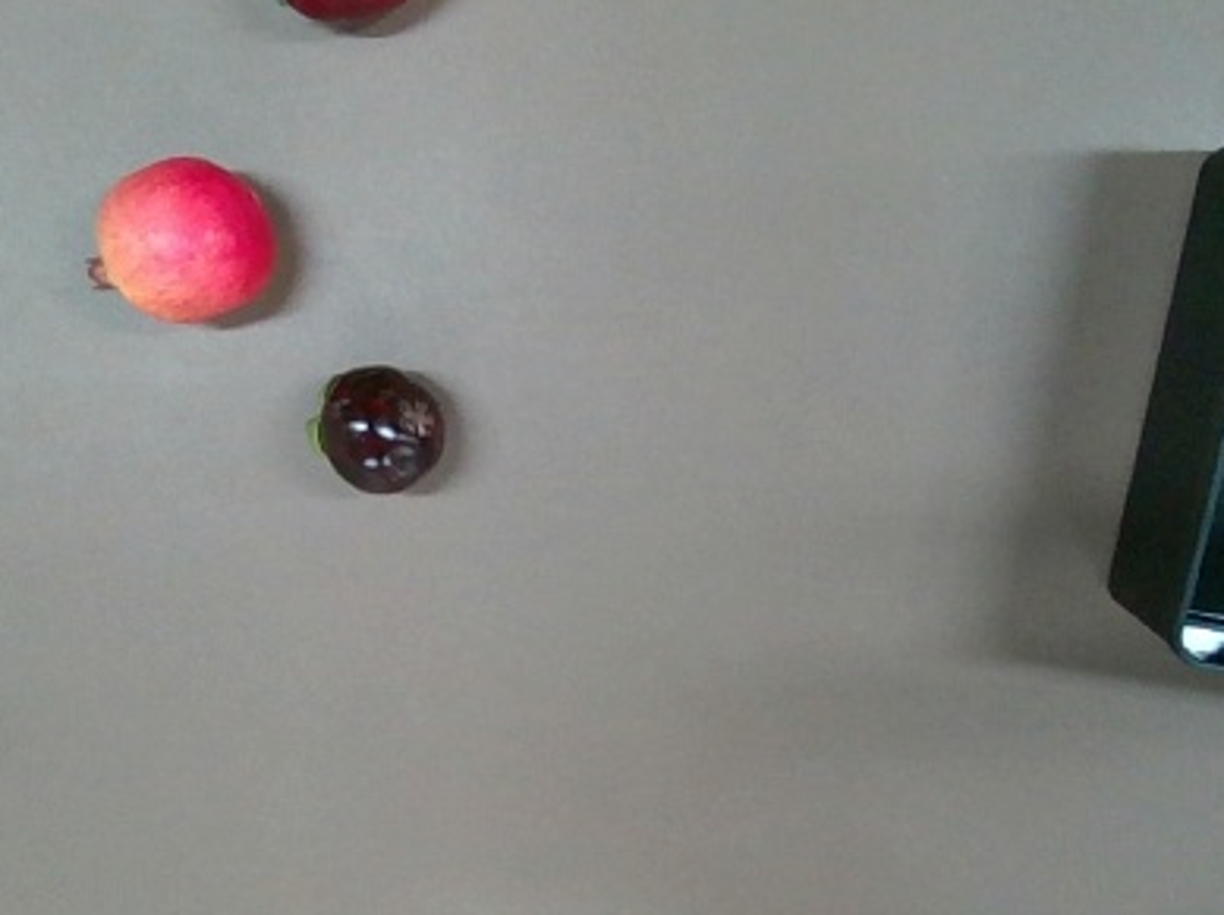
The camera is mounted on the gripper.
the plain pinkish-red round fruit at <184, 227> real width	7.8 centimeters
